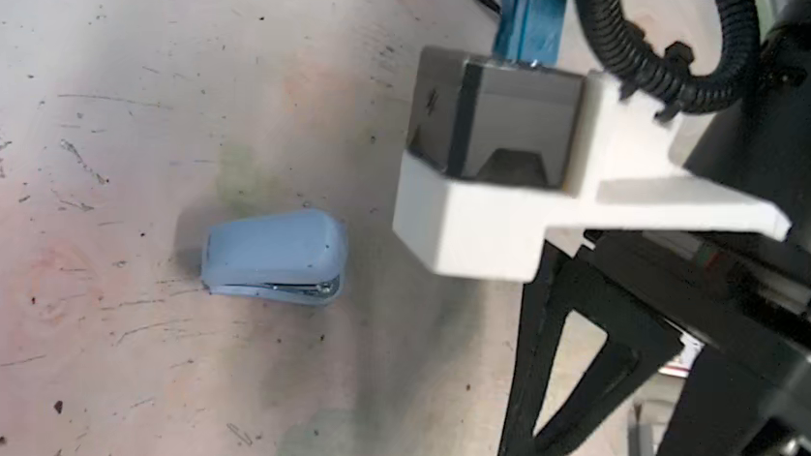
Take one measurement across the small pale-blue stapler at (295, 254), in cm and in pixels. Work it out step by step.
Actual size ≈ 5.8 cm
Edges: (206, 243), (346, 261)
Apparent size = sqrt((346 - 206)^2 + (261 - 243)^2) = 141 px
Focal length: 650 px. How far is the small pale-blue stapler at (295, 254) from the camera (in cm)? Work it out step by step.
Distance from the camera = focal length * actual size / apparent size = 650 * 5.8 / 141 = 26.7 cm
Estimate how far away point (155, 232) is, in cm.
29.0
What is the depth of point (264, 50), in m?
0.343
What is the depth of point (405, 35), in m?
0.372
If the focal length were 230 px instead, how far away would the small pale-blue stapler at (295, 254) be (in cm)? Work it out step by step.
Distance from the camera = focal length * actual size / apparent size = 230 * 5.8 / 141 = 9.5 cm
